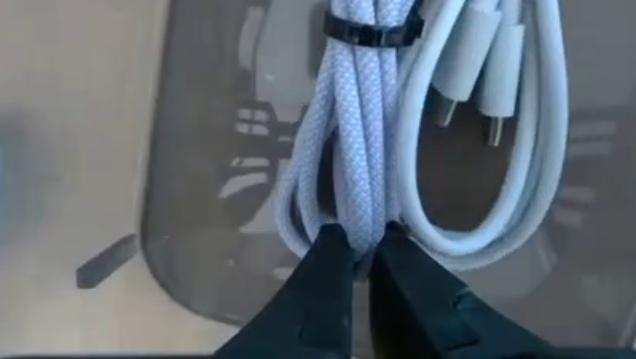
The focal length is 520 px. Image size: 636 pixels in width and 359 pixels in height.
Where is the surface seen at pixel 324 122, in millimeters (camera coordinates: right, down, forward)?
(1, -12, 105)

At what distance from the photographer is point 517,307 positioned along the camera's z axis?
4.94 inches

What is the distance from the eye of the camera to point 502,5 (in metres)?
0.101

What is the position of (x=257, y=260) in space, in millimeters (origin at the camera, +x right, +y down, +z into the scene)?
(-15, 20, 131)

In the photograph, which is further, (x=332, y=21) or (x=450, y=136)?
(x=450, y=136)

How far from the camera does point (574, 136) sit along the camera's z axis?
11.4 centimetres

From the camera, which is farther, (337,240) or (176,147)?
(176,147)

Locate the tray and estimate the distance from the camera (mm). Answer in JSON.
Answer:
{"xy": [204, 185], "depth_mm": 128}

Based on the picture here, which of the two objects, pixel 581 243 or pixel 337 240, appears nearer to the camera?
pixel 337 240

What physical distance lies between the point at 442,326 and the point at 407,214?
39 millimetres

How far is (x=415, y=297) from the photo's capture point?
2.94 inches

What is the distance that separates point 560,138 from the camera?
104mm

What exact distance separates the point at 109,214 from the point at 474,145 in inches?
3.65

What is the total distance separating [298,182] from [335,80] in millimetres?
24

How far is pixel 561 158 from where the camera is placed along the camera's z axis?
0.348 ft

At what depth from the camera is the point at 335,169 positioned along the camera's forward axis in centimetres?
10.9

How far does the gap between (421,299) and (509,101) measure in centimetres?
5.3

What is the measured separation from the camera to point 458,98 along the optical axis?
107 millimetres
